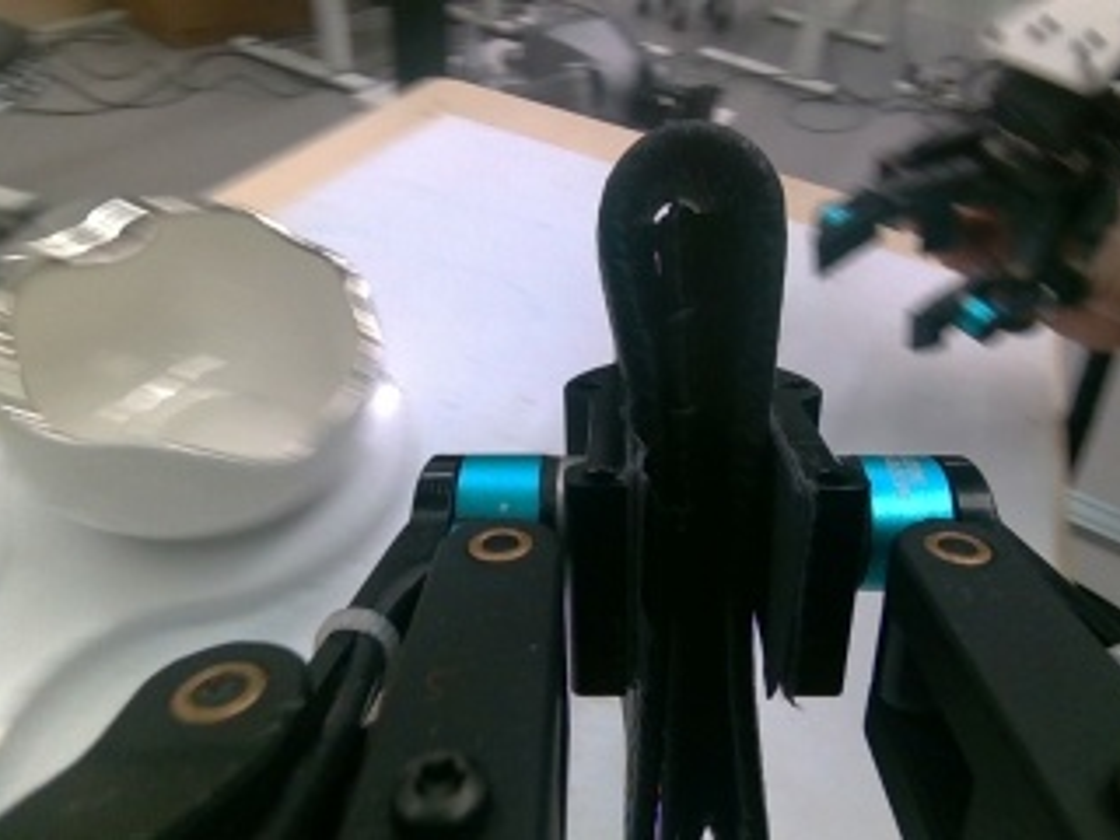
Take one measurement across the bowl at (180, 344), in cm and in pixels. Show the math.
Physical span ≈ 12.7 cm
Edges: (173, 201), (173, 537)
Span in the image = 537 − 201 = 336 px
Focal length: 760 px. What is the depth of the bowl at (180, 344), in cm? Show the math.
Depth = focal length × physical span ÷ span in the image = 760 × 12.7 ÷ 336 = 28.7 cm
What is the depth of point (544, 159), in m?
0.601
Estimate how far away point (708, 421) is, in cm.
8.7
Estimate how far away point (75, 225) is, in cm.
26.2
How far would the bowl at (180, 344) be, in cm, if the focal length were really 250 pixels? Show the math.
Depth = focal length × physical span ÷ span in the image = 250 × 12.7 ÷ 336 = 9.4 cm
